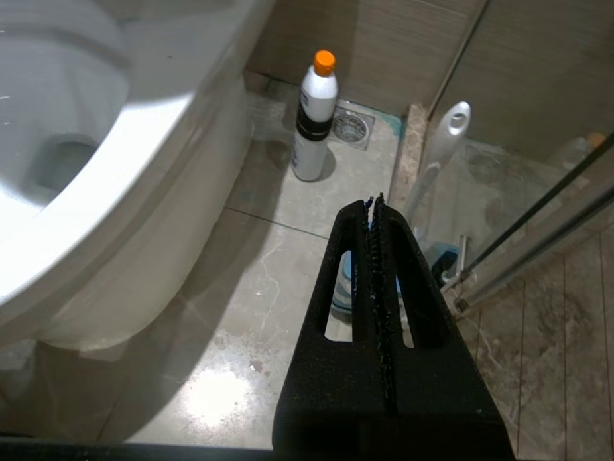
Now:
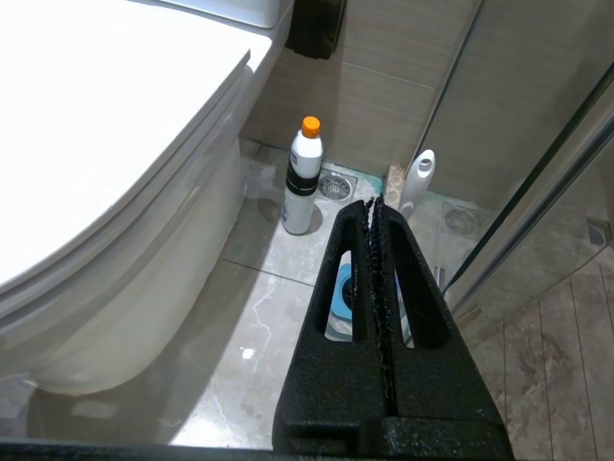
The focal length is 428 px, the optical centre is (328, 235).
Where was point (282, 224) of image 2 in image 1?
[292, 170]
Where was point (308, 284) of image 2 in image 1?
[319, 238]
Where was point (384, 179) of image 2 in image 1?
[404, 119]
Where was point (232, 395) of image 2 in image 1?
[240, 351]
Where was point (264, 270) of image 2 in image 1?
[273, 221]
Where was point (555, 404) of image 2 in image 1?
[572, 366]
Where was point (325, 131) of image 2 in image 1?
[341, 65]
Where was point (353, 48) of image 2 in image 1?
out of view
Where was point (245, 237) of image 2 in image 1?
[252, 183]
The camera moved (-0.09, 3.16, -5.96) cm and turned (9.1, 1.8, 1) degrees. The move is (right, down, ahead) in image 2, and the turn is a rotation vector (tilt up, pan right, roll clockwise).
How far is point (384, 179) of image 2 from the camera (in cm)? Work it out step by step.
Match in image 1: (404, 119)
Lens distortion: small
Corrected for the turn = (404, 119) rotated by (-9.1, -1.8, -1) degrees = (387, 189)
Parallax in y = 189 − 179 = 10 px
Pixels from centre = 189 − 235 = -46 px
Depth = (focal length × move down − pixels from centre × move ahead) ÷ parallax = (428 × 3.16 − (-46) × (-5.96)) ÷ 10 = (1352.48 − 274.16) ÷ 10 = 1078.32 ÷ 10 = 107.8 cm
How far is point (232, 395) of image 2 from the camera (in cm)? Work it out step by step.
Match in image 1: (240, 351)
Lens distortion: small
Corrected for the turn = (240, 351) rotated by (-9.1, -1.8, -1) degrees = (223, 431)
Parallax in y = 431 − 395 = 36 px
Pixels from centre = 431 − 235 = 196 px
Depth = (focal length × move down − pixels from centre × move ahead) ÷ parallax = (428 × 3.16 − 196 × (-5.96)) ÷ 36 = (1352.48 − (-1168.16)) ÷ 36 = 2520.64 ÷ 36 = 70.0 cm
